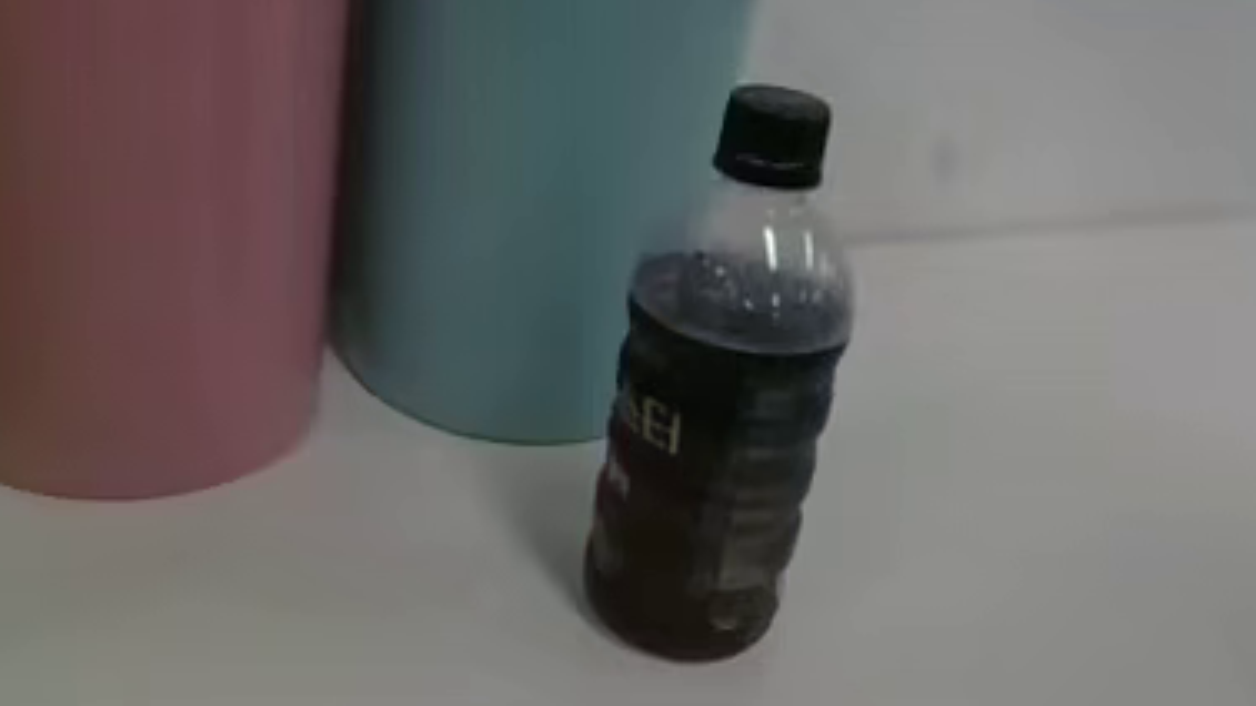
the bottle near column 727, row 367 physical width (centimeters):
6
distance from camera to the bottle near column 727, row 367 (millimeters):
379
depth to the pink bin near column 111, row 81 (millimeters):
390
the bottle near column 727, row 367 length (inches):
7
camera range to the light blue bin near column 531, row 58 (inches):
18
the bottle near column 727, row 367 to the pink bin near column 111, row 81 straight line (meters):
0.20
